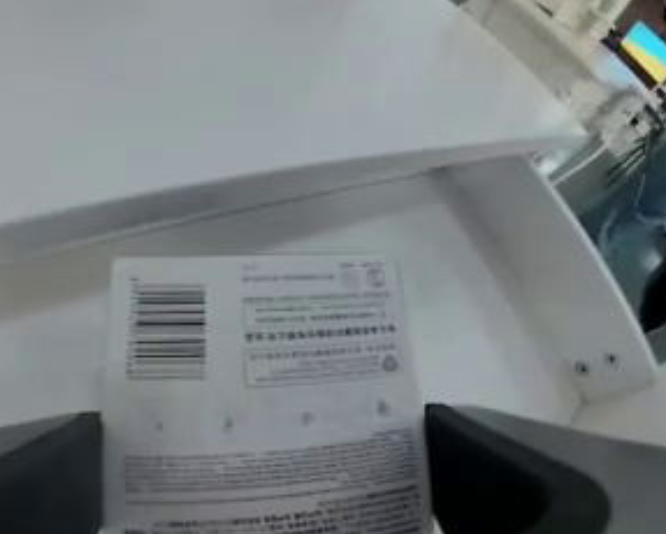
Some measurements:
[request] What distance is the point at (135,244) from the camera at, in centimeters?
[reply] Approx. 20.3 centimeters.
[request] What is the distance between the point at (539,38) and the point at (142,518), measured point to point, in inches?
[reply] Approx. 39.2 inches.
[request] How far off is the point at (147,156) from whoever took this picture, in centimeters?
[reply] Approx. 10.4 centimeters.
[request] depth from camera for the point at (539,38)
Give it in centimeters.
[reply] Approx. 67.7 centimeters.
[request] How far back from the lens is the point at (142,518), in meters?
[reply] Approx. 0.070 meters.
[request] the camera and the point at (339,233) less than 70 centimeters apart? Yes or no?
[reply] Yes.
